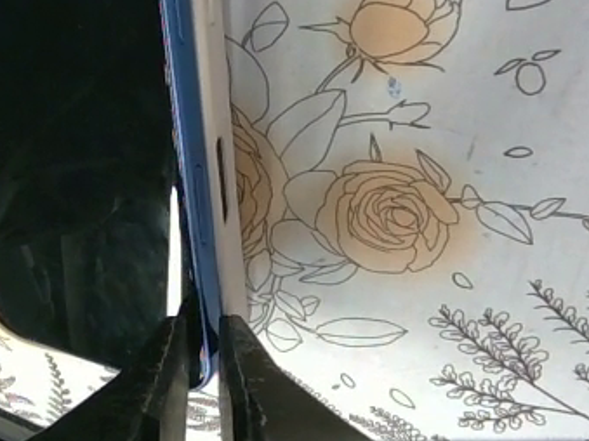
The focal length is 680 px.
Range to pixel (584, 396) in m? Answer: The distance from the camera to pixel (584, 396) comes out to 0.150 meters.
Is the camera closer to pixel (310, 322) than to pixel (275, 52)? Answer: no
What depth does the camera see pixel (525, 219) at in m? Answer: The range from the camera to pixel (525, 219) is 0.135 meters.
What's the 3D distance pixel (310, 322) to pixel (459, 11) in m? Answer: The actual distance between pixel (310, 322) and pixel (459, 11) is close to 0.076 meters.
Range to pixel (370, 348) in m? Answer: Pixel (370, 348) is at a depth of 0.160 meters.
Check if pixel (341, 179) is closer to camera than pixel (459, 11). Answer: no
Using depth, how far is pixel (525, 219) from pixel (275, 52) in m? Answer: The real-world distance between pixel (525, 219) and pixel (275, 52) is approximately 0.057 meters.
